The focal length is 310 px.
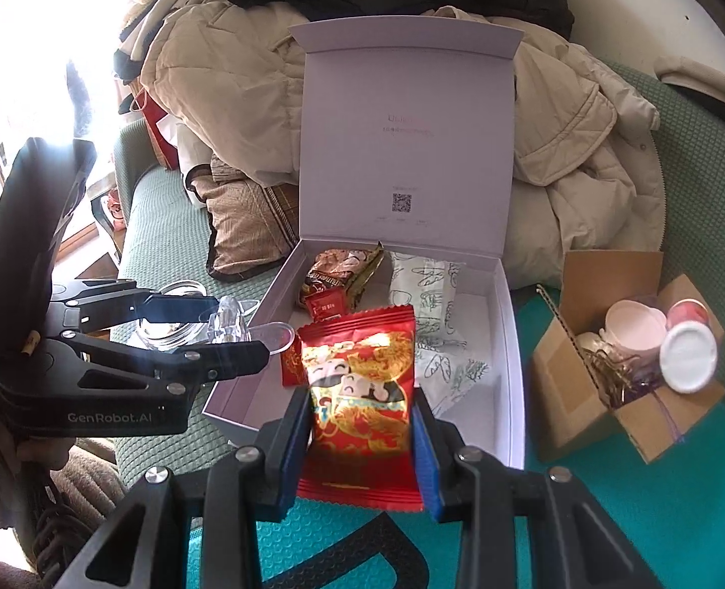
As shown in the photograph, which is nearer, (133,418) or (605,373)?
(133,418)

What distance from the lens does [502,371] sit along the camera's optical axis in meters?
0.239

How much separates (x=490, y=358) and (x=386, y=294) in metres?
0.127

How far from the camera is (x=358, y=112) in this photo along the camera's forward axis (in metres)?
0.281

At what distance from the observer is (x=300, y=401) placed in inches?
4.13

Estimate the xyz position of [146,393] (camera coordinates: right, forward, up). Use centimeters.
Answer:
(-7.5, 8.4, -3.3)

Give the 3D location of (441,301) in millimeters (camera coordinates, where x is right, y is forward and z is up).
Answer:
(72, 273, -6)

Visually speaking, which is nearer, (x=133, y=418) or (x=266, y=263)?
(x=133, y=418)

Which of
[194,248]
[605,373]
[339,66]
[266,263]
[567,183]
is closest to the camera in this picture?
[605,373]

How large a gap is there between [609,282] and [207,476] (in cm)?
27.1

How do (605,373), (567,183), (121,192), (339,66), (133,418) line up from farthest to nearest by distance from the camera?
(121,192)
(567,183)
(339,66)
(605,373)
(133,418)

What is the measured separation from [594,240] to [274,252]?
38.7 cm

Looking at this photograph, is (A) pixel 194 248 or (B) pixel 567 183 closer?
(B) pixel 567 183

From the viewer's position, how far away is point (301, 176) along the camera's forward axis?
0.316m

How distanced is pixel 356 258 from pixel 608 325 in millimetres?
239

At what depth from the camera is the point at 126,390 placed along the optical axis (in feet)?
0.261

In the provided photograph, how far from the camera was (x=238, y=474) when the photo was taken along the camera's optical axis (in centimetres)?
6.5

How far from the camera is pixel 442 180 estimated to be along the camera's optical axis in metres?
0.289

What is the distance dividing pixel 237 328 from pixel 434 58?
1.022 feet

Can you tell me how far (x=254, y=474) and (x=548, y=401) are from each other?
0.218 meters

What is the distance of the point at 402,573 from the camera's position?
0.149 meters

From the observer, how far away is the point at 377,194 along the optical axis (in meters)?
0.308

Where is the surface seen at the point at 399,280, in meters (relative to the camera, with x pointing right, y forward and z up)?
(0.035, 0.293, 0.013)
